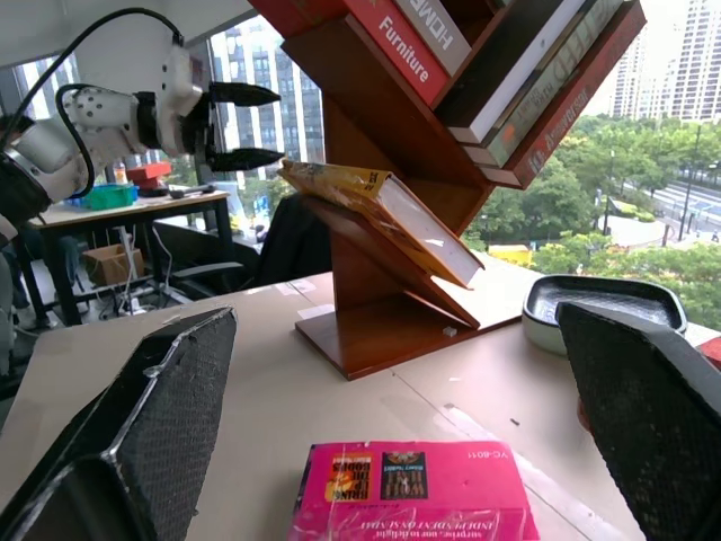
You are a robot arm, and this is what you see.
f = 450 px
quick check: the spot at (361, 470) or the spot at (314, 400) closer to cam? The spot at (361, 470)
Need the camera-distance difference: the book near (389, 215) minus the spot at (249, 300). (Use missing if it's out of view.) -32.8 cm
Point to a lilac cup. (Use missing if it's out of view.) missing
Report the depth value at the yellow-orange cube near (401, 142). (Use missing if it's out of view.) missing
